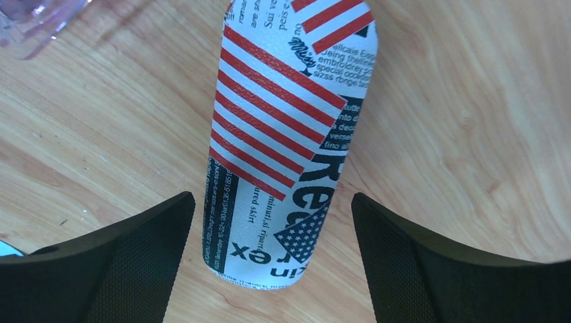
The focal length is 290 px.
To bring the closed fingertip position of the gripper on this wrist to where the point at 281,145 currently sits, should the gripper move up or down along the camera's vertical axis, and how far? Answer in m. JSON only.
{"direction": "up", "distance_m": 0.025}

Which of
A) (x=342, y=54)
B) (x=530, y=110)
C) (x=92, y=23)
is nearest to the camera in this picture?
(x=342, y=54)

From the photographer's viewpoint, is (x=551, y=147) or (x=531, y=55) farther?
(x=551, y=147)

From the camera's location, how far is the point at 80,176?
0.527ft

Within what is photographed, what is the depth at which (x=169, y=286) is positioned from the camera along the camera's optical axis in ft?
0.389

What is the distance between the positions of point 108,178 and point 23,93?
5.6 cm

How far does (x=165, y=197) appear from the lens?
17.1cm

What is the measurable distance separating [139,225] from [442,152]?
0.521 ft

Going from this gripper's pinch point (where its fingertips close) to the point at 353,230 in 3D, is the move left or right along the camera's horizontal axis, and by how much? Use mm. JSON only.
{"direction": "right", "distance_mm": 53}

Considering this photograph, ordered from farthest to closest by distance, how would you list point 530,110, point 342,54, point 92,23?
point 530,110 → point 92,23 → point 342,54

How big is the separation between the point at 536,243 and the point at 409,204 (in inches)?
4.40

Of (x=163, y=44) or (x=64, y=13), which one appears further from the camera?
(x=163, y=44)

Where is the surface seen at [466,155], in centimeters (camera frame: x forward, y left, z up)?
(16.9, -10.8, 0.3)

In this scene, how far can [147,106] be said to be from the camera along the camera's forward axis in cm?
14.4

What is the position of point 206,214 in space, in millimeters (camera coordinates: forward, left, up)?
(144, 38, -27)

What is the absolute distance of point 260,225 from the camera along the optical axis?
136 mm

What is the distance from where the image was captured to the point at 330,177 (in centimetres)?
12.6

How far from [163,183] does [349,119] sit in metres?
0.112

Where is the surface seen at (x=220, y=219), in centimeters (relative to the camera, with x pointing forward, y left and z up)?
(14.0, 3.0, -2.9)

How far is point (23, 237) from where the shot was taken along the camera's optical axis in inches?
7.03

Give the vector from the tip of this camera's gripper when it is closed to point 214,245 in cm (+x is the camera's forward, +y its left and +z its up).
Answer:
(0.1, 3.0, -2.5)

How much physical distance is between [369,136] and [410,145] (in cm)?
2.5

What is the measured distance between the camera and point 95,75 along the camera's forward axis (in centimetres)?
13.5

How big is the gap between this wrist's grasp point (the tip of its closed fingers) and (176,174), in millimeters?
57

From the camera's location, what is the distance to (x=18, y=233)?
177 millimetres

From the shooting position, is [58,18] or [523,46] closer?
[58,18]

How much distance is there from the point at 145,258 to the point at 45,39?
0.106m
